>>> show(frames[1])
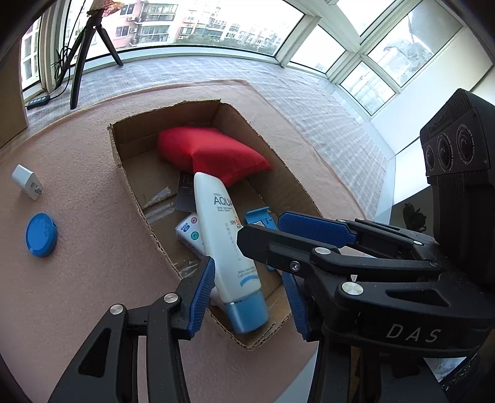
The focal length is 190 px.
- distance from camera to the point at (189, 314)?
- 0.069 m
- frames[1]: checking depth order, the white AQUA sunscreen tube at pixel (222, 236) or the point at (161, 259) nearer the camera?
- the white AQUA sunscreen tube at pixel (222, 236)
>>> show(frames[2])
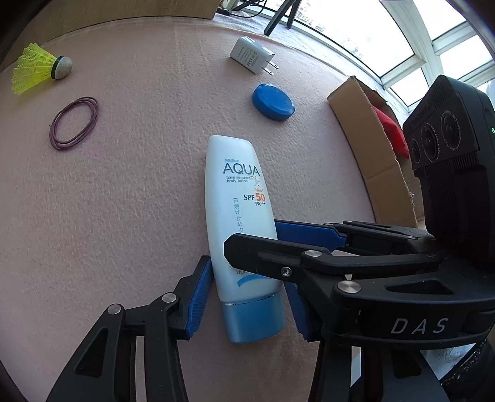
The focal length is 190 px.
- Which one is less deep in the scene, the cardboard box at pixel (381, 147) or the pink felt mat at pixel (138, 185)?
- the pink felt mat
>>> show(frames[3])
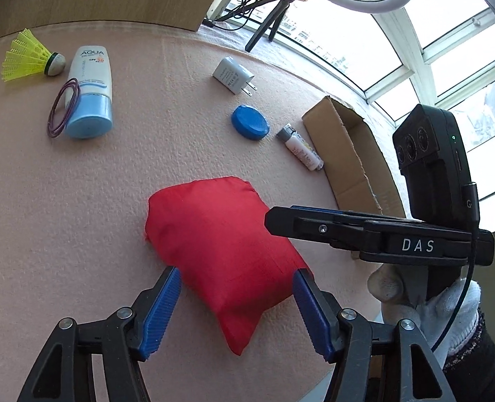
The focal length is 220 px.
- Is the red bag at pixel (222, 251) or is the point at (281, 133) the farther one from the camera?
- the point at (281, 133)
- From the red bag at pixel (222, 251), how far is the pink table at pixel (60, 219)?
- 0.122 m
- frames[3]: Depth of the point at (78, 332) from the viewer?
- 0.052 m
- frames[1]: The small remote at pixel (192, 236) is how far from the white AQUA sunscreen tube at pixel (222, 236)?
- 0.041 m
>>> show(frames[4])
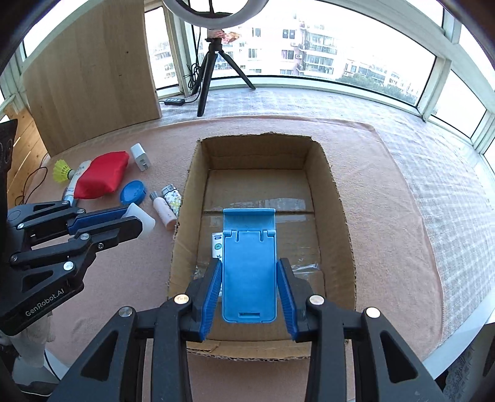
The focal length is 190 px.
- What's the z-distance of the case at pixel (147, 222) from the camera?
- 0.130 m
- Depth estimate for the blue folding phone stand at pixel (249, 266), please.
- 0.119 m
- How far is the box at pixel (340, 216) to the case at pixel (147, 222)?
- 0.184 m
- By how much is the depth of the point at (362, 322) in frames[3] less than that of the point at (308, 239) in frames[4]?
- 0.173 m
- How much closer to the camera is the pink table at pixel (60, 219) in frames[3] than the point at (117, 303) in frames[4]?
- 0.086 m
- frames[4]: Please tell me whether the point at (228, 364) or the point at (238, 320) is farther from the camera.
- the point at (228, 364)
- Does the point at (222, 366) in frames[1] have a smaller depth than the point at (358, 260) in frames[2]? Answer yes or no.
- no
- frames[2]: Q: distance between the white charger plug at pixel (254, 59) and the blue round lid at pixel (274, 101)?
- 0.072 m
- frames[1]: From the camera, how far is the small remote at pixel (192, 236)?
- 0.174 m
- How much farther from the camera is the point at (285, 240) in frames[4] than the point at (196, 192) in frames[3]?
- 0.094 m
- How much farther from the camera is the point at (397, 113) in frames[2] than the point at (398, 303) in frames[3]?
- 0.563 m
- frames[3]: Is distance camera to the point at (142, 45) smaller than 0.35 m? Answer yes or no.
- yes
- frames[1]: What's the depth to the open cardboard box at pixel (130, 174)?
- 0.196 m
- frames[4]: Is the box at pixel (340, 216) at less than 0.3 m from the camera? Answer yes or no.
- yes
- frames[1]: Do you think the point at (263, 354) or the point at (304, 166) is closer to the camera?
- the point at (263, 354)
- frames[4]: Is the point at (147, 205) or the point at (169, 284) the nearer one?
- the point at (169, 284)
